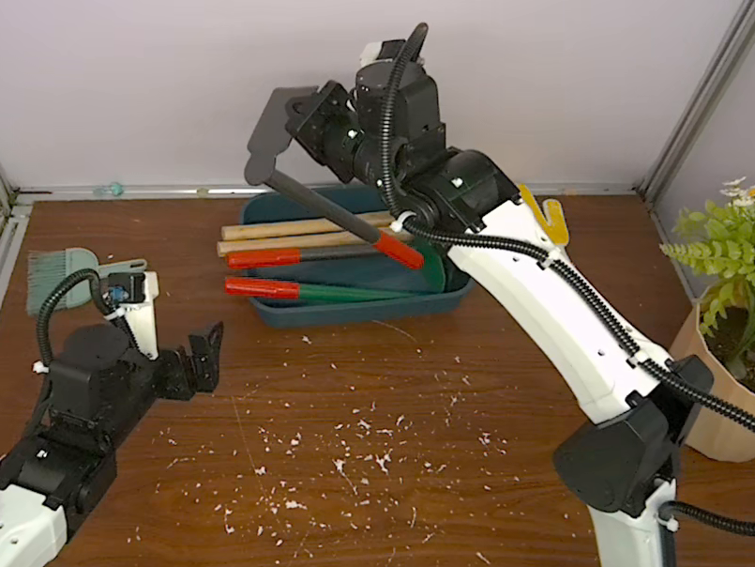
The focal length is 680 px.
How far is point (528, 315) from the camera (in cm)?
54.2
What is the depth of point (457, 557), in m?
0.833
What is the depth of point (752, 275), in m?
0.740
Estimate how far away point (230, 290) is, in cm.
98.8
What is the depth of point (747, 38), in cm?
98.6
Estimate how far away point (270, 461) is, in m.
0.918
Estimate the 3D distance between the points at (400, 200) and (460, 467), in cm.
49.8
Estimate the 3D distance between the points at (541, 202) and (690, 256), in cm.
48.1
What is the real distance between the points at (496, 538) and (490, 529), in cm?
1.1
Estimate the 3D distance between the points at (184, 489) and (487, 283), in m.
0.530
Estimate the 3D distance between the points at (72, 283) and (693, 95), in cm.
103.0
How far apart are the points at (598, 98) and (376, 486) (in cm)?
71.2
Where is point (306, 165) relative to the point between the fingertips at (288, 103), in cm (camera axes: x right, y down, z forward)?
1.9, 7.4, -3.7
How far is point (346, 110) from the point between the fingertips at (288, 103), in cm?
10.7
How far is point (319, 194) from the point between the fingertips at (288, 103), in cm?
12.4
